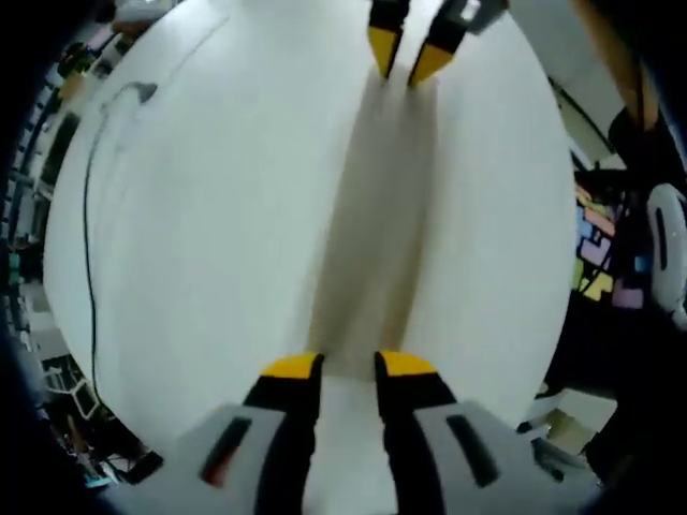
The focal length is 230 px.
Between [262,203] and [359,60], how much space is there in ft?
0.570

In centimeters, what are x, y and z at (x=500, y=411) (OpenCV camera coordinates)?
(14.9, 15.7, 14.2)

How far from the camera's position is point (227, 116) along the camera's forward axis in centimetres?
15.8

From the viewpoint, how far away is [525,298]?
0.150 m

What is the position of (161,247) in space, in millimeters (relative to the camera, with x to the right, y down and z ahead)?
(-171, -5, 149)

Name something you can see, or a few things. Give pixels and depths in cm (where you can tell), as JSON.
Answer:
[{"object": "thin black cable", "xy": [91, 280]}, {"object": "white table", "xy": [215, 236], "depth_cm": 15.0}]

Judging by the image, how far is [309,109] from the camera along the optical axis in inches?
6.23

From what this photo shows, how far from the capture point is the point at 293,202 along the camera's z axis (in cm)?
15.3

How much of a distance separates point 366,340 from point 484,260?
107 millimetres

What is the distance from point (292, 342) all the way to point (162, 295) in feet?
0.429

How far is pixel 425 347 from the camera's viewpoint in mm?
147

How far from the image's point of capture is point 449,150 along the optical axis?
0.157 m

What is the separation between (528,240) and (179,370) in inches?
13.40

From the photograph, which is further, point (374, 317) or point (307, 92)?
point (307, 92)

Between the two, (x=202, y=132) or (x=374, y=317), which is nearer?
(x=374, y=317)

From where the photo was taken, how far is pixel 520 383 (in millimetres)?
144

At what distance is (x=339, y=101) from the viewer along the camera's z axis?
159mm
